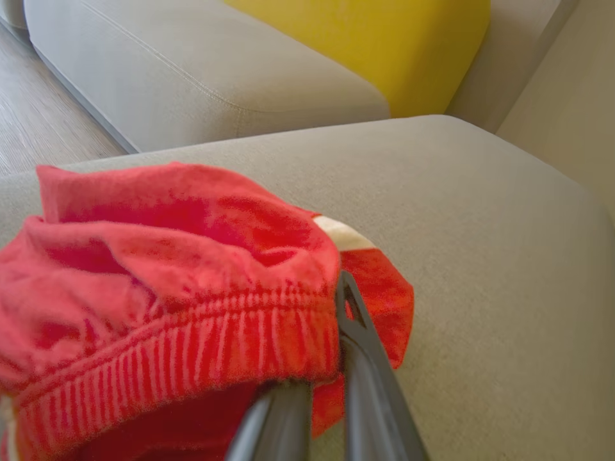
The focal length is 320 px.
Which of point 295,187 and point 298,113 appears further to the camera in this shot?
point 298,113

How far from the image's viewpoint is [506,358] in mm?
194

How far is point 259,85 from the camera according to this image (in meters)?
0.519

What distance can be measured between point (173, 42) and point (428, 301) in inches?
25.91

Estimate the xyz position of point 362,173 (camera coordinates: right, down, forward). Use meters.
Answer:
(0.060, -0.061, 0.336)

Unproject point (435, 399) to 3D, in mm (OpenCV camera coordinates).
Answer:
(69, 91, 165)

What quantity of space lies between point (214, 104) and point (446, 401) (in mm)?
506

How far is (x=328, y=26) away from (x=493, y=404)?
95.8 centimetres

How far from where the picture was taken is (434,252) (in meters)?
0.258

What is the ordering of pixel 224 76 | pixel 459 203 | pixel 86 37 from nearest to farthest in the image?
pixel 459 203, pixel 224 76, pixel 86 37

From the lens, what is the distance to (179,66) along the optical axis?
1.817 ft

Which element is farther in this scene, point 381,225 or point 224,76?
point 224,76

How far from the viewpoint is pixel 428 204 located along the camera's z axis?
0.317 meters

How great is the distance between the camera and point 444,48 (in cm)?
76.5

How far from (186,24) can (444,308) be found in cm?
75.9

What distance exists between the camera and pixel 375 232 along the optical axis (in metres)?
0.260

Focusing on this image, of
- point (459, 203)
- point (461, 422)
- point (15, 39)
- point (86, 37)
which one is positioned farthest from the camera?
point (15, 39)

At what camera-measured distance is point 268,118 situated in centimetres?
50.5

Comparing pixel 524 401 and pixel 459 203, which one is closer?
pixel 524 401

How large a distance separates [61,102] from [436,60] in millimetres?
1101

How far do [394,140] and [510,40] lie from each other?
26.73 inches

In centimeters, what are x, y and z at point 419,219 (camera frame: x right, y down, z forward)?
(10.6, -1.1, 29.2)

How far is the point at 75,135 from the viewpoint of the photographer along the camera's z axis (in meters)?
0.885
